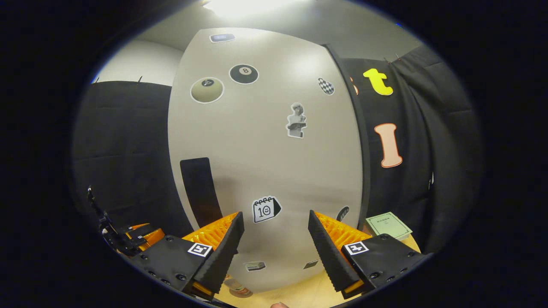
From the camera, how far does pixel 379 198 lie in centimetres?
61.2

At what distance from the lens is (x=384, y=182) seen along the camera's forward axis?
1.986 feet

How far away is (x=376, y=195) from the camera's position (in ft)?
2.037

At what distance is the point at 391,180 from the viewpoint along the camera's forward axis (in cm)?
58.8

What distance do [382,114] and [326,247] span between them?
89.9cm

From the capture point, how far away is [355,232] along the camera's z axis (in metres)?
0.080

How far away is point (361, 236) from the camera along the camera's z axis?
7.3cm

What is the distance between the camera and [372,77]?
60.3cm

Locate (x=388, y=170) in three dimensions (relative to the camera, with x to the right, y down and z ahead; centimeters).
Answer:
(66.9, 8.6, 59.7)

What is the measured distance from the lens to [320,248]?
0.084 m

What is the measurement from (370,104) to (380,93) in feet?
0.512

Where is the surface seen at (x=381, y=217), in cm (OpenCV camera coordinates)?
(54.6, 34.7, 47.2)

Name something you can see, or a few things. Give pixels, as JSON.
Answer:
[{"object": "grey sticker-covered cabinet door", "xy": [274, 162]}, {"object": "black door handle", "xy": [200, 192]}]
